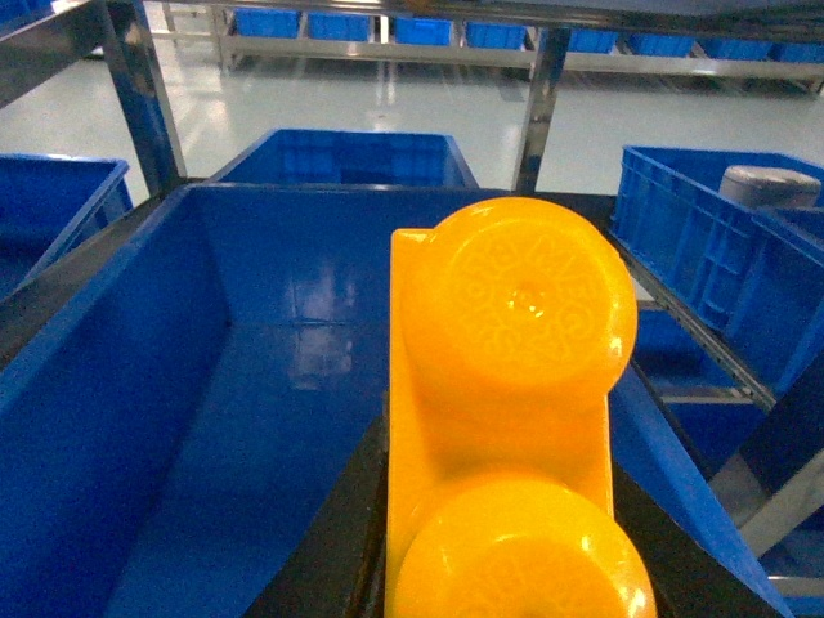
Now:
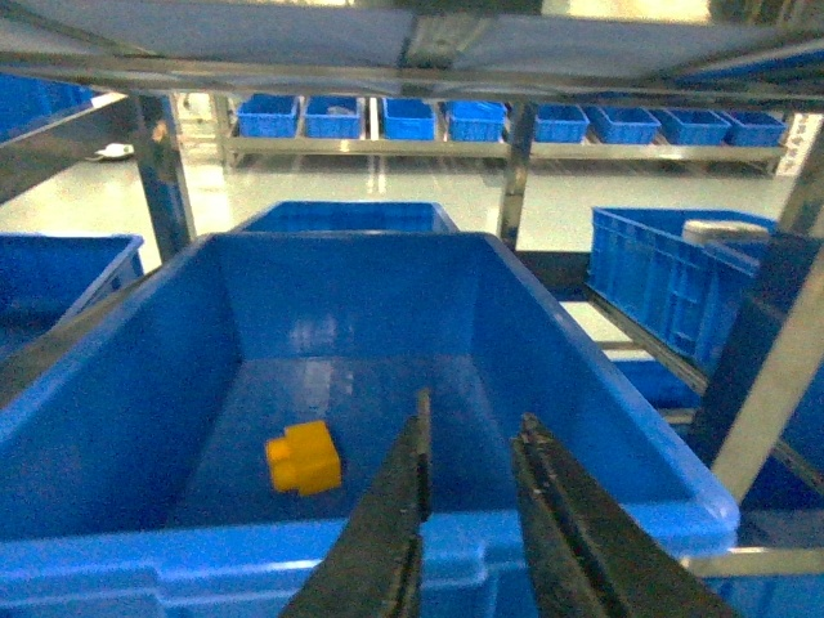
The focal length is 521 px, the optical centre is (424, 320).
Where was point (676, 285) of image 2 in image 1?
[713, 249]
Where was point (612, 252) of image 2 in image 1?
[641, 199]
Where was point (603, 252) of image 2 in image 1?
[631, 198]
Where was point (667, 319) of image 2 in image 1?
[698, 286]
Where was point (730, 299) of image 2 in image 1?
[777, 276]
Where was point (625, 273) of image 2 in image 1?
[654, 225]
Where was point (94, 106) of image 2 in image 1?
[56, 11]
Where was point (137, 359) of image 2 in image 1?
[96, 361]
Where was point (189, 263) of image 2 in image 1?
[165, 225]
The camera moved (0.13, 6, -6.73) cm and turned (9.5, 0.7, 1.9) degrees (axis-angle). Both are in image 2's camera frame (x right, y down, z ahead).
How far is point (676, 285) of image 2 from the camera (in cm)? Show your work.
In image 1: (713, 249)
Lens distortion: small
With the camera's turn undone = (713, 249) rotated by (-9.5, -0.7, -1.9) degrees = (701, 327)
Parallax in y = 327 − 285 = 42 px
Pixels from centre = 327 − 320 = 7 px
Depth = (focal length × move down − pixels from centre × move ahead) / parallax = (521 × 6 − 7 × (-6.73)) / 42 = (3126 − (-47.11)) / 42 = 3173.11 / 42 = 75.6 cm
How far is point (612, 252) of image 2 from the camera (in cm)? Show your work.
In image 1: (641, 199)
Lens distortion: small
With the camera's turn undone = (641, 199) rotated by (-9.5, -0.7, -1.9) degrees = (626, 281)
Parallax in y = 281 − 252 = 29 px
Pixels from centre = 281 − 320 = -39 px
Depth = (focal length × move down − pixels from centre × move ahead) / parallax = (521 × 6 − (-39) × (-6.73)) / 29 = (3126 − 262.47) / 29 = 2863.53 / 29 = 98.7 cm
